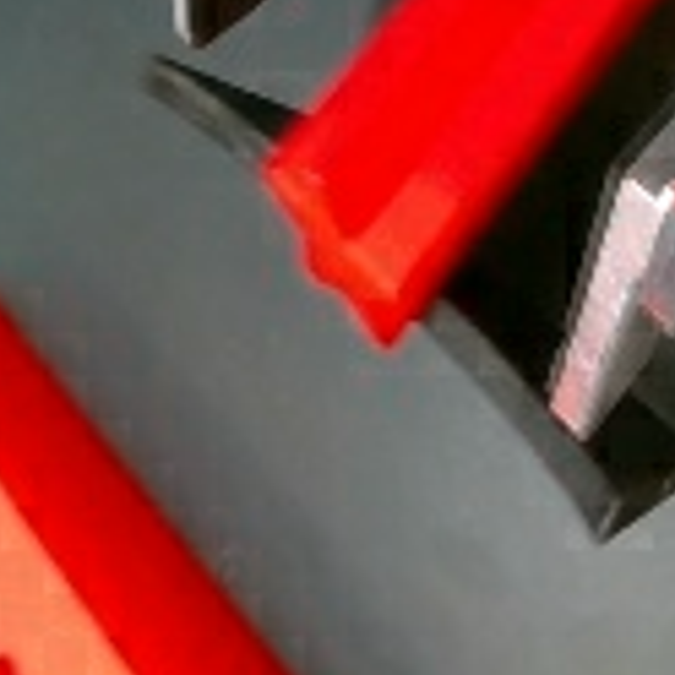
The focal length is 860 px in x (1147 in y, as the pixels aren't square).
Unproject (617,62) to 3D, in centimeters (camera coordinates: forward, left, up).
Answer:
(19.9, -6.5, 4.8)

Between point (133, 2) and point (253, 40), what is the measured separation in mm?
55

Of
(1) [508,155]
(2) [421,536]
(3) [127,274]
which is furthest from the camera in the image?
(3) [127,274]

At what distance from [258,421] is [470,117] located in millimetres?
130

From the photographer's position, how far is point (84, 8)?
1.007 ft

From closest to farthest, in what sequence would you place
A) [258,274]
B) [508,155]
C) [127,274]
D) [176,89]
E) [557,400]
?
[557,400]
[508,155]
[176,89]
[258,274]
[127,274]

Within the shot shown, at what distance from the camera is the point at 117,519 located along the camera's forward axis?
269 millimetres

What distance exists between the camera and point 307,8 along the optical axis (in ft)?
0.834

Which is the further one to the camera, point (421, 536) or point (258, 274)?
point (258, 274)

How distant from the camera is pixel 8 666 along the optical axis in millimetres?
259

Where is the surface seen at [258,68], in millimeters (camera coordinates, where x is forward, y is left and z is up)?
(264, 24, 63)

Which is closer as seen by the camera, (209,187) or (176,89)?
(176,89)

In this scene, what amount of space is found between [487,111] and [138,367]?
172 mm

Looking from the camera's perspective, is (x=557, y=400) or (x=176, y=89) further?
(x=176, y=89)

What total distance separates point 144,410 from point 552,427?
176 mm

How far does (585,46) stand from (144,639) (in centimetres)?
16.3

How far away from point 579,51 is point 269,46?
0.417 ft

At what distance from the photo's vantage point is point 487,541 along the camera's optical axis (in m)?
0.222

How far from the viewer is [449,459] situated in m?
0.229

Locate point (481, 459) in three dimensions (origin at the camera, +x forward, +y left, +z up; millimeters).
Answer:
(223, -38, -24)

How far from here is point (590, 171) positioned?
20.1 centimetres

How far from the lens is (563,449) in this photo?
5.70 inches

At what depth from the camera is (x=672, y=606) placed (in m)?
0.197
